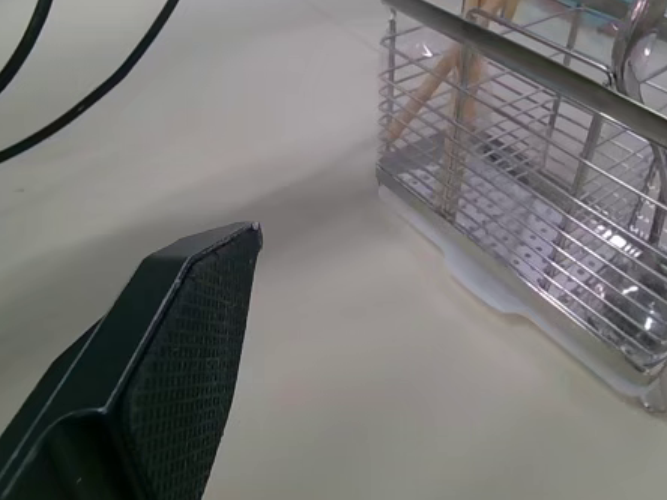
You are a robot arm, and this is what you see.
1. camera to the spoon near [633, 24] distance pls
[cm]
22.2 centimetres.
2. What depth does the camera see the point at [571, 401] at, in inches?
10.6 inches.
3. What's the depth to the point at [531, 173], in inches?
10.4 inches.
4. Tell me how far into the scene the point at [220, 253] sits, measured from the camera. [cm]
8.6 centimetres.
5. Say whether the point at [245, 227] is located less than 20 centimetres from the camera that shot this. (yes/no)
Yes.
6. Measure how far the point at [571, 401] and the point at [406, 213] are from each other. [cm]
14.5 centimetres.
